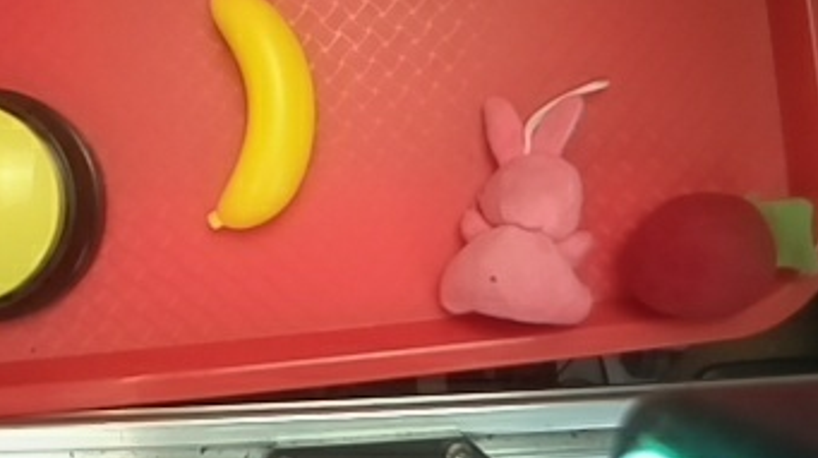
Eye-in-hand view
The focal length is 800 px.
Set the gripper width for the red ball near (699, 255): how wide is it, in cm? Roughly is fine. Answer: Roughly 6cm.
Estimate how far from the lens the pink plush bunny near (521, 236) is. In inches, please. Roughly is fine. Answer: Roughly 11in.
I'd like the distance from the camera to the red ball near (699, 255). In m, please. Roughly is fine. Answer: Roughly 0.27m.
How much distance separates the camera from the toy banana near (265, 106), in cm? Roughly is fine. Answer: Roughly 28cm.
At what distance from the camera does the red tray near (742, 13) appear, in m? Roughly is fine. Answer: Roughly 0.31m.
